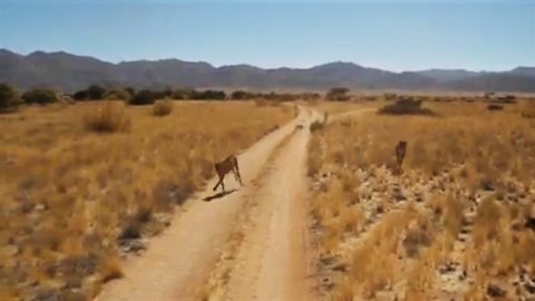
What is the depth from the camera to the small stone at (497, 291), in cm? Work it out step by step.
Edge pixels: (486, 289), (506, 293)
Actual size across the line of sight: about 33.7 cm
Apparent size = sqrt((506 - 486)^2 + (293 - 289)^2) = 20 px
Focal length: about 650 px
Distance from the camera = focal length * actual size / apparent size = 650 * 33.7 / 20 = 1095.3 cm
